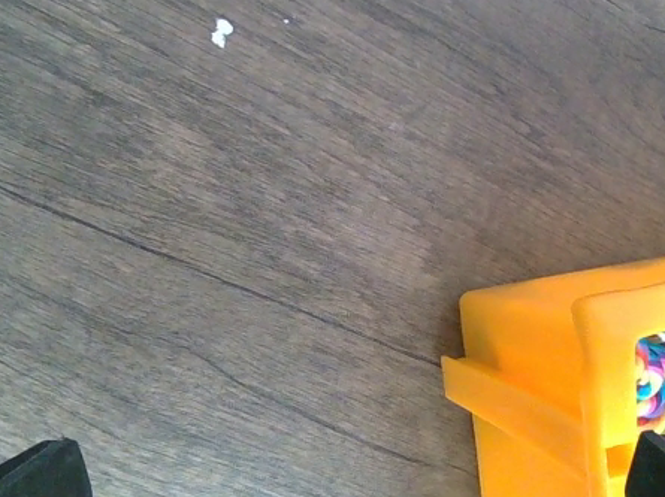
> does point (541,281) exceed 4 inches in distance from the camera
Yes.
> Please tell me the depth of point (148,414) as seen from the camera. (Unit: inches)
6.7 inches.
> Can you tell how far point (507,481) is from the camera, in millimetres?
175 millimetres.
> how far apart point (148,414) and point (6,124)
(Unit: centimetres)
8.9 centimetres.
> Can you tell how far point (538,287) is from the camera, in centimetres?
18.2 centimetres.
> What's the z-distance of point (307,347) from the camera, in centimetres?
18.3 centimetres.
